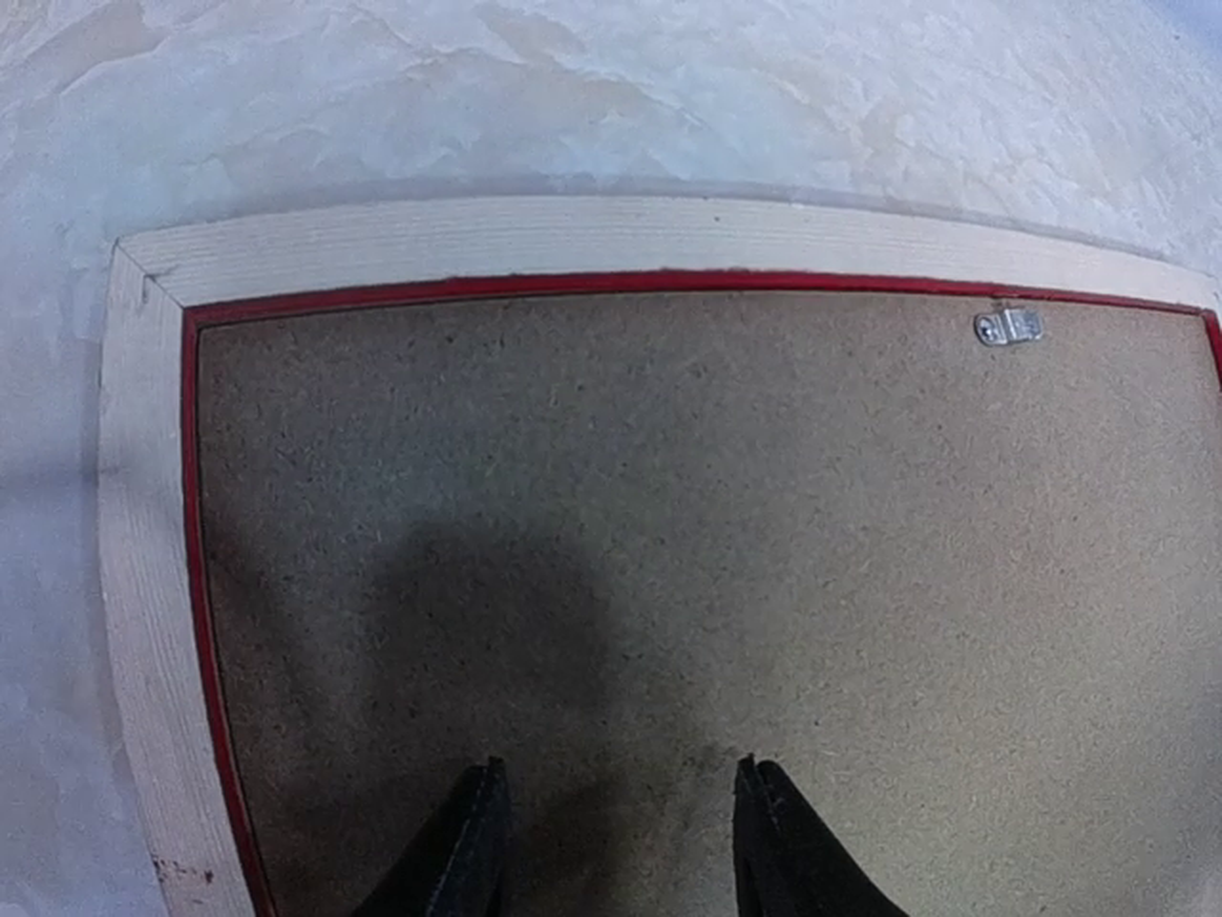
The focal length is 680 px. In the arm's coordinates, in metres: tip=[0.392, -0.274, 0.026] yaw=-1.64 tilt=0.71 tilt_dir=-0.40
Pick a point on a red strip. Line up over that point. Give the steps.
Red strip: pixel (646, 281)
Going straight down, the gripper lands at: (607, 781)
Offset right in the image ≈ 0.006 m
Offset up in the image ≈ 0.085 m
Image right, in the arm's axes = (cos(yaw), sin(yaw)) = (cos(-1.64), sin(-1.64)) = (-0.069, -0.998)
Image up, in the arm's axes = (-sin(yaw), cos(yaw)) = (0.998, -0.069)
Move = offset right · image right + offset up · image up = 0.006 · (-0.069, -0.998) + 0.085 · (0.998, -0.069) = (0.084, -0.012) m
Goal = tip + move = (0.392, -0.274) + (0.084, -0.012) = (0.476, -0.286) m
Length of the move = √(0.084² + (-0.012)²) = 0.085 m
Lined up to begin with (within 0.02 m)? 0.085 ≥ 0.02, so no
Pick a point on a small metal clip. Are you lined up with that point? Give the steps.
Small metal clip: pixel (1012, 325)
Going straight down, the gripper lands at: (607, 781)
Offset right in the image ≈ 0.101 m
Offset up in the image ≈ 0.090 m
Image right, in the arm's axes = (cos(yaw), sin(yaw)) = (cos(-1.64), sin(-1.64)) = (-0.069, -0.998)
Image up, in the arm's axes = (-sin(yaw), cos(yaw)) = (0.998, -0.069)
Move = offset right · image right + offset up · image up = 0.101 · (-0.069, -0.998) + 0.090 · (0.998, -0.069) = (0.083, -0.107) m
Goal = tip + move = (0.392, -0.274) + (0.083, -0.107) = (0.475, -0.381) m
Length of the move = √(0.083² + (-0.107)²) = 0.135 m
Lined up (within 0.02 m)? 0.135 ≥ 0.02, so no
